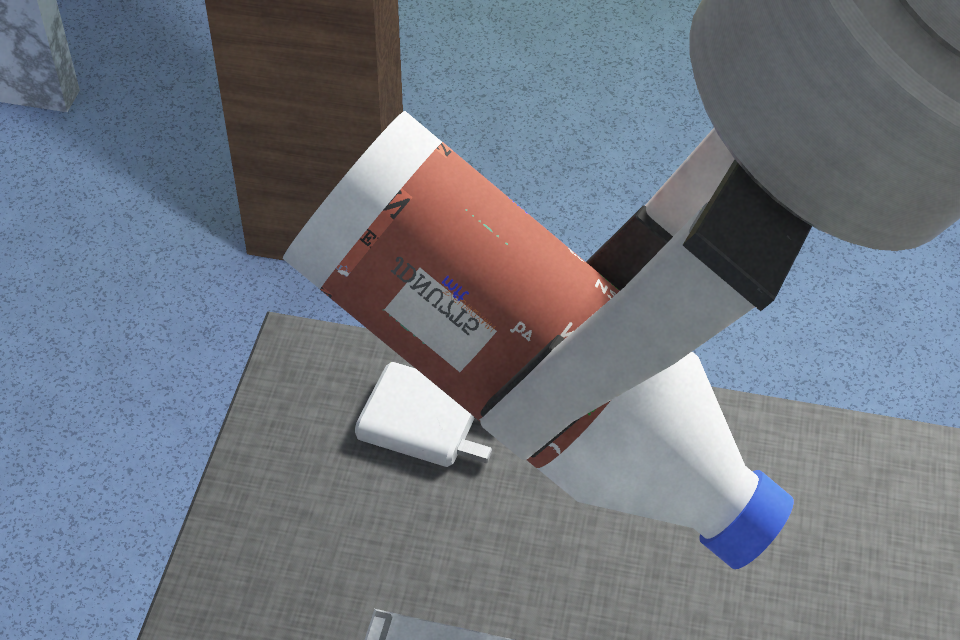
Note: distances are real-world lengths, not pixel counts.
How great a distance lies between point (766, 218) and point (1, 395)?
5.230ft

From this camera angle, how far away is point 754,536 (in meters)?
0.473

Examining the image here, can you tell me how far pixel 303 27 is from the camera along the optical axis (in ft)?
5.387

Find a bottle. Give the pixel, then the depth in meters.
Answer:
[499, 311], 0.450 meters

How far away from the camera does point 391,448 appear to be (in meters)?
0.693

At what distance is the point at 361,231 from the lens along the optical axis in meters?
0.448

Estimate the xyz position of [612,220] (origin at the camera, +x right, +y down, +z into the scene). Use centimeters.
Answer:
(17.4, -13.1, 200.2)

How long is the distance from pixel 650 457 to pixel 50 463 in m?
1.408

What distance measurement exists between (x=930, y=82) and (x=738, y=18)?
49mm

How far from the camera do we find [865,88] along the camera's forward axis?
32.8 centimetres

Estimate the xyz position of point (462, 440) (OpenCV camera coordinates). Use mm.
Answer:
(-8, 55, 692)

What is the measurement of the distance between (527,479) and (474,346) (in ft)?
0.808

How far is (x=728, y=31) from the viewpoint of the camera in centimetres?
35.4

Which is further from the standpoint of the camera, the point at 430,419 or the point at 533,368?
the point at 430,419

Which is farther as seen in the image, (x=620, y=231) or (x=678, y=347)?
(x=620, y=231)

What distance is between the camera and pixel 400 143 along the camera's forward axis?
454mm

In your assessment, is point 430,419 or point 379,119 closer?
point 430,419

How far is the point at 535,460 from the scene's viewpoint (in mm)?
472
